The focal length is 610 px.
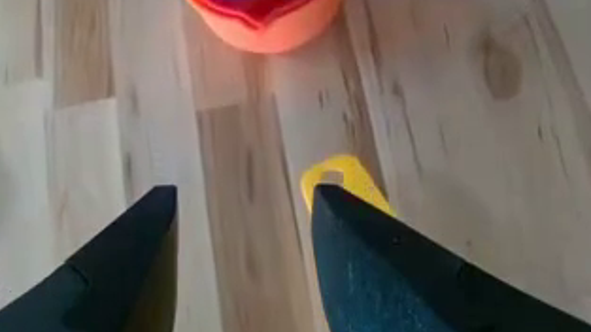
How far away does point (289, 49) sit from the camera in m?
0.324

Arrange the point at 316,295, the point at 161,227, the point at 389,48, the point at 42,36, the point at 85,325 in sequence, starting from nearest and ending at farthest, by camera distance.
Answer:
the point at 85,325 → the point at 161,227 → the point at 316,295 → the point at 389,48 → the point at 42,36

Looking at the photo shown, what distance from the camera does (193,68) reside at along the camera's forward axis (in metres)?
0.330

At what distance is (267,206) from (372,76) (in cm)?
8.5

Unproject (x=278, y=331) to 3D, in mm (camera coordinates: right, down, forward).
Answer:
(-9, 77, 296)

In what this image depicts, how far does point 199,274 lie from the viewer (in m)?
0.305

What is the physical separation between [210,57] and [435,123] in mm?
121

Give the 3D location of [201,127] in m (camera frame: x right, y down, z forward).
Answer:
(-0.051, -0.021, 0.322)

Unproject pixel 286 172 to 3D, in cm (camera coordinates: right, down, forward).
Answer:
(-0.6, 0.3, 31.2)

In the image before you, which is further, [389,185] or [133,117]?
[133,117]

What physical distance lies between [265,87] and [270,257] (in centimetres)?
8.8

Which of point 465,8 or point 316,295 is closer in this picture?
point 316,295

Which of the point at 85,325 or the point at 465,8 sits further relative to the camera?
the point at 465,8

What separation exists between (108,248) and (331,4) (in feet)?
0.822

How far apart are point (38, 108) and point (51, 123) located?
1.4 centimetres

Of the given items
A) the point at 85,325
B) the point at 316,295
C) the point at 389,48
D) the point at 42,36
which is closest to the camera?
the point at 85,325

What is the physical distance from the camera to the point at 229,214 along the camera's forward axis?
1.019 feet

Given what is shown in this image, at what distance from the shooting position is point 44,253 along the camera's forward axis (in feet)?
1.036

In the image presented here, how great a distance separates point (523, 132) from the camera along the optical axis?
0.999 feet

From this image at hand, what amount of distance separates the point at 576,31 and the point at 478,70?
1.93 inches

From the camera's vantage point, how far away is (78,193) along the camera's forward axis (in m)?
0.321

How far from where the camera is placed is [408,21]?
0.322 m

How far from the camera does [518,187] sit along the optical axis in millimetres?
300
